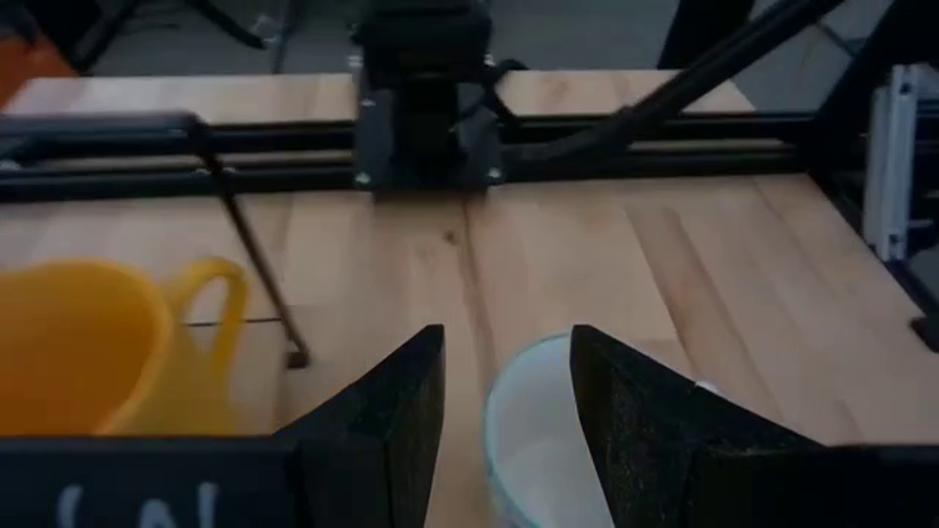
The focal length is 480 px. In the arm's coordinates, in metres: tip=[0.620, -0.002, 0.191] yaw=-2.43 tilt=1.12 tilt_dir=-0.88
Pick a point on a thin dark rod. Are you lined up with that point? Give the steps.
Thin dark rod: at (248, 242)
Spot straight below the gripper: below the image
Offset right in the image ≈ -0.115 m
Offset up in the image ≈ 0.103 m
Image right, in the arm's axes = (cos(yaw), sin(yaw)) = (cos(-2.43), sin(-2.43)) = (-0.757, -0.653)
Image up, in the arm's axes = (-sin(yaw), cos(yaw)) = (0.653, -0.757)
Move = offset right * image right + offset up * image up = -0.115 * (-0.757, -0.653) + 0.103 * (0.653, -0.757) = (0.154, -0.003) m
Goal = tip + move = (0.620, -0.002) + (0.154, -0.003) = (0.774, -0.005) m
Length of the move = sqrt(0.154^2 + (-0.003)^2) = 0.154 m
Lined up (within 0.02 m)? 0.154 >= 0.02, so no
